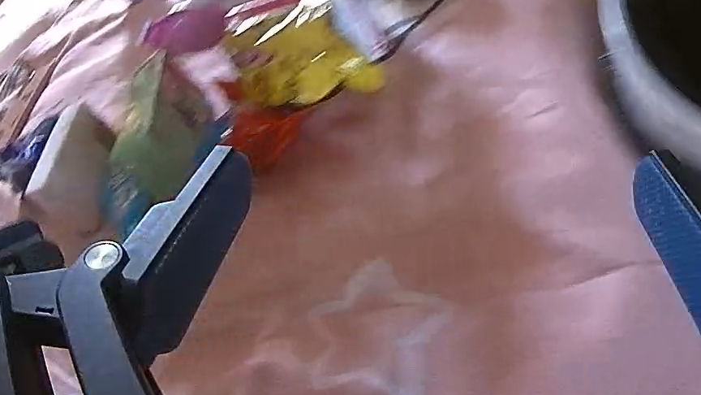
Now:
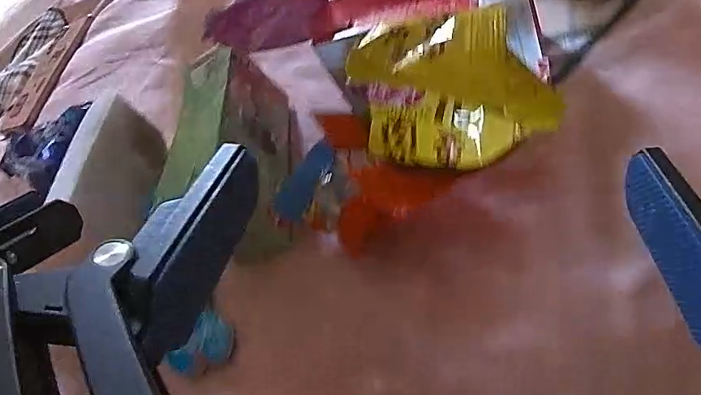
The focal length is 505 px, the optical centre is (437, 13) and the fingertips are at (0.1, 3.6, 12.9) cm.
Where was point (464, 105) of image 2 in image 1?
[299, 60]
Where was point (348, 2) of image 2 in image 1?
[240, 16]
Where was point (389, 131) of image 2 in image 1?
[252, 85]
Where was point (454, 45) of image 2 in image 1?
[291, 25]
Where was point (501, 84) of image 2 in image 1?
[317, 47]
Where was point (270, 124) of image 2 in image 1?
[192, 106]
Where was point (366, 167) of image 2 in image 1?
[240, 111]
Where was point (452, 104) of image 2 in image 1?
[291, 60]
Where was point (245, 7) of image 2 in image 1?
[169, 22]
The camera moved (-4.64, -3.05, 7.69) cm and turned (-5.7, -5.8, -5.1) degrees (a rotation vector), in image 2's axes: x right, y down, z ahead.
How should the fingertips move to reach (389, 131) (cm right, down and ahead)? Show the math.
In image 1: (252, 85)
Lens distortion: small
Without the rotation = (252, 85) rotated by (5.7, 5.8, 5.1) degrees = (306, 19)
Shift in y = 19 - 131 = -112 px
Pixels from centre = 19 - 13 = 6 px
Depth = (focal length · move down - pixels from centre · move ahead) / shift = (505 · (-3.05) - 6 · 7.69) / (-112) = (-1540.25 - 46.14) / (-112) = -1586.39 / (-112) = 14.2 cm
Right of the camera = (x - centre x) · depth / focal length = (389 - 437) · 14.2 / 505 = -1.3 cm
Down from the camera = (y - centre y) · depth / focal length = (131 - 13) · 14.2 / 505 = 3.3 cm
Offset = (right, down, depth) - fingertips = (-1.3, 3.3, 14.2) - (0.1, 3.6, 12.9) = (-1.4, -0.3, 1.3) cm
If I closed now, would that point be between the fingertips? maybe
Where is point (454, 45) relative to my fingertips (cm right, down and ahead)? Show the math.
In image 1: (291, 25)
Lens distortion: small
Without the rotation = (291, 25) rotated by (5.7, 5.8, 5.1) degrees = (346, -36)
Shift in x = 346 - 454 = -108 px
Pixels from centre = 346 - 437 = -91 px
Depth = (focal length · move right - pixels from centre · move ahead) / shift = (505 · (-4.64) - (-91) · 7.69) / (-108) = (-2343.2 - (-699.79)) / (-108) = -1643.41 / (-108) = 15.2 cm
Right of the camera = (x - centre x) · depth / focal length = (454 - 437) · 15.2 / 505 = 0.5 cm
Down from the camera = (y - centre y) · depth / focal length = (45 - 13) · 15.2 / 505 = 1.0 cm
Offset = (right, down, depth) - fingertips = (0.5, 1.0, 15.2) - (0.1, 3.6, 12.9) = (0.4, -2.6, 2.3) cm
If I closed now, would that point be between the fingertips? no
